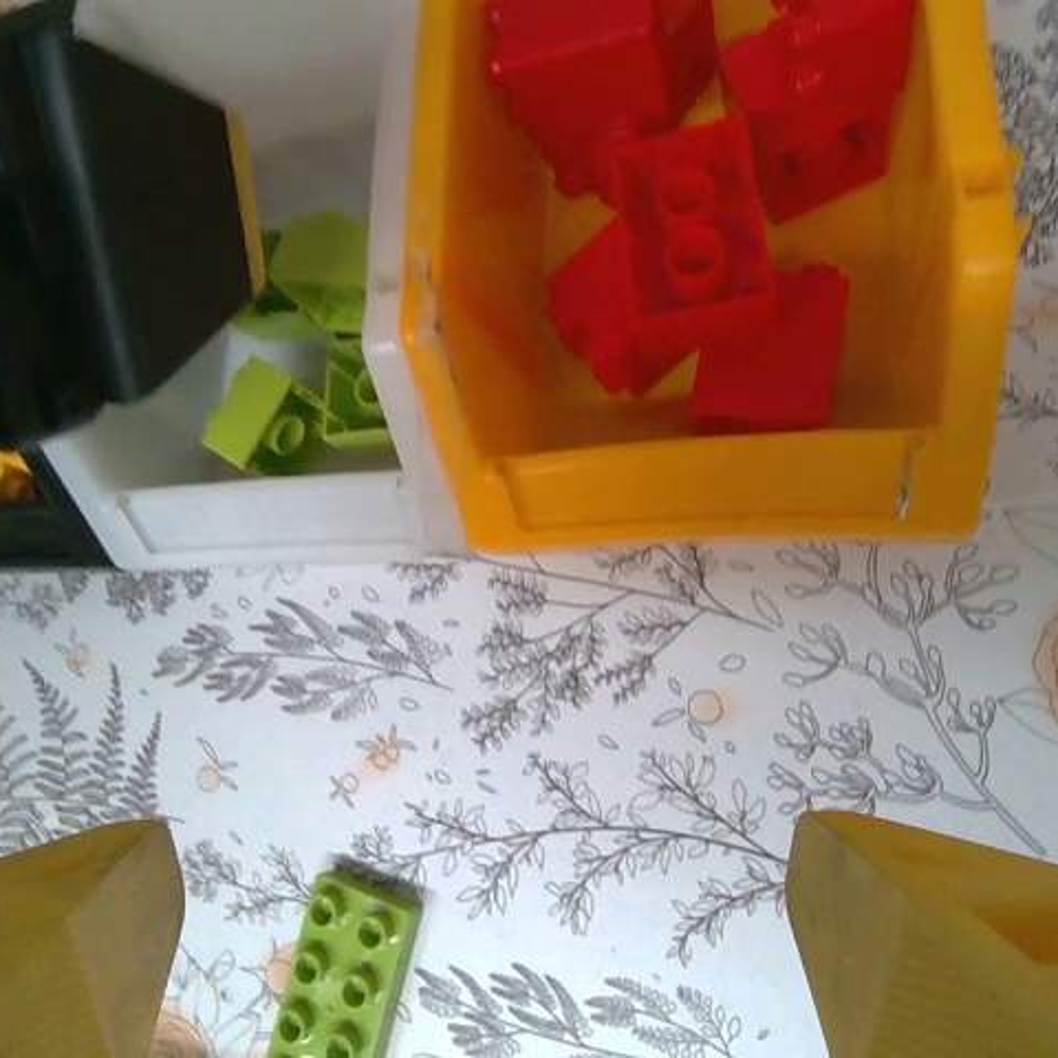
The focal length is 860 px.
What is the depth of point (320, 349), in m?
0.297
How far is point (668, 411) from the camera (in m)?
0.245
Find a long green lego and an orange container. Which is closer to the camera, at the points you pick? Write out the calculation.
Long green lego: at (347, 970), depth ≈ 23.8 cm
Orange container: at (710, 497), depth ≈ 20.1 cm
Comparison: 20.1 < 23.8
Answer: orange container
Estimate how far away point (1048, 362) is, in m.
0.216
